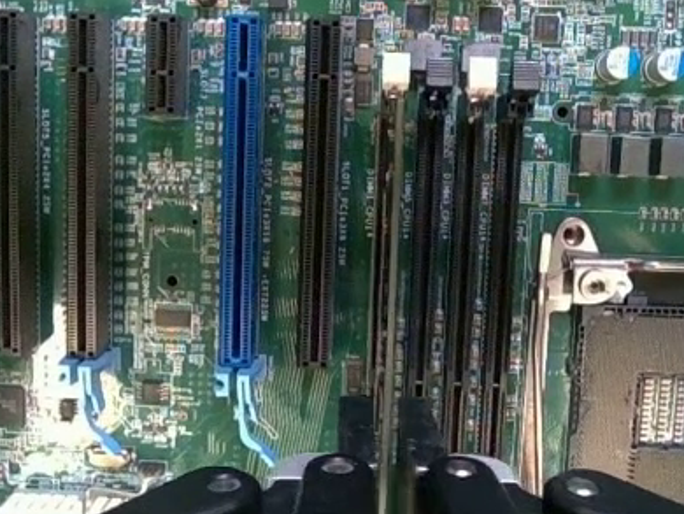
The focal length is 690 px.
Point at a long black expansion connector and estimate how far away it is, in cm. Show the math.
Position in the image: (13, 99)
Endpoints: (12, 11), (15, 353)
Apparent span = √((15 − 12)² + (353 − 11)²) = 342 px
Actual span ≈ 8.8 cm
Distance from the camera = focal length × actual span ÷ apparent span = 690 × 8.8 ÷ 342 = 17.8 cm
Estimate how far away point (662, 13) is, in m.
0.177
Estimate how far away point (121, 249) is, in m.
0.186
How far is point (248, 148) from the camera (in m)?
0.175
